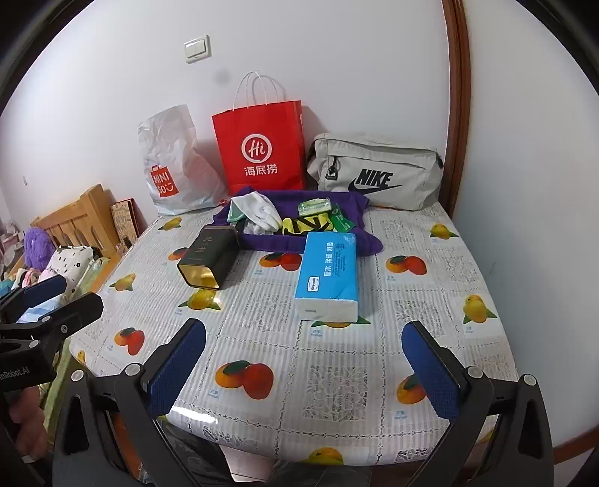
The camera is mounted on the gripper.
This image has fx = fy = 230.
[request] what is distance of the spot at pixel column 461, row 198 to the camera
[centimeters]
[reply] 62.7
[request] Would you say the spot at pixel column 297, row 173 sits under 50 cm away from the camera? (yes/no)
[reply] No
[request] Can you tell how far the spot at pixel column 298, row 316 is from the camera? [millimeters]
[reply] 336
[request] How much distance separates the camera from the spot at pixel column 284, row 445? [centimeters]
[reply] 20.0
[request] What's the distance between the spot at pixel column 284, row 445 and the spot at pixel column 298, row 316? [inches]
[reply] 7.5
